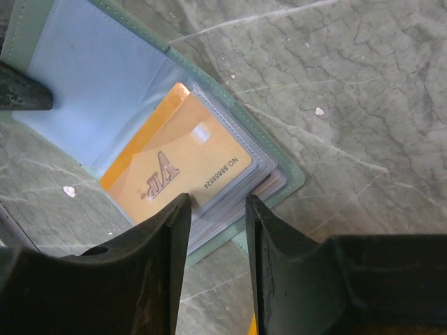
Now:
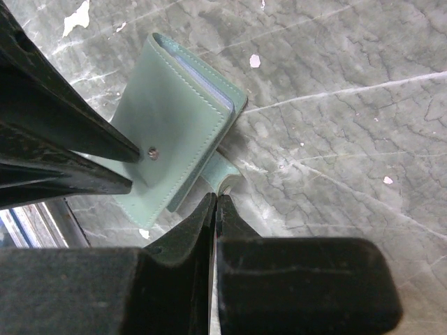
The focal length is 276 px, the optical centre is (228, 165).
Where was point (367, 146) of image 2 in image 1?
[298, 75]
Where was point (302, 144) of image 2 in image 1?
[232, 76]
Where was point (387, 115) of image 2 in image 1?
[318, 39]
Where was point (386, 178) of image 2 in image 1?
[318, 109]
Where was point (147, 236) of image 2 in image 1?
[73, 194]
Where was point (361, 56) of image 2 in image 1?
out of view
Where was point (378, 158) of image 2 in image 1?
[309, 88]
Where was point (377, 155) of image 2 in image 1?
[309, 84]
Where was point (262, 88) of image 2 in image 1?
[187, 12]
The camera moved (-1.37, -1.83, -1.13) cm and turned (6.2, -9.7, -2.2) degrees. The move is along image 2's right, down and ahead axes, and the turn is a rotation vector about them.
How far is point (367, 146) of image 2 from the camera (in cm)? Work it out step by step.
In image 1: (298, 75)
Lens distortion: small
With the camera's turn undone = (298, 75) rotated by (-6.2, 9.7, 2.2) degrees = (351, 106)
Disparity in y = 106 - 146 = -40 px
Pixels from centre = 106 - 165 = -59 px
Depth = (focal length · move down - pixels from centre · move ahead) / disparity = (276 · (-1.83) - (-59) · (-1.13)) / (-40) = (-505.08 - 66.67) / (-40) = -571.75 / (-40) = 14.3 cm
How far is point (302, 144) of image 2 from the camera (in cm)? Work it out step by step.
In image 1: (232, 76)
Lens distortion: small
With the camera's turn undone = (232, 76) rotated by (-6.2, 9.7, 2.2) degrees = (281, 108)
Disparity in y = 108 - 144 = -36 px
Pixels from centre = 108 - 165 = -57 px
Depth = (focal length · move down - pixels from centre · move ahead) / disparity = (276 · (-1.83) - (-57) · (-1.13)) / (-36) = (-505.08 - 64.41) / (-36) = -569.49 / (-36) = 15.8 cm
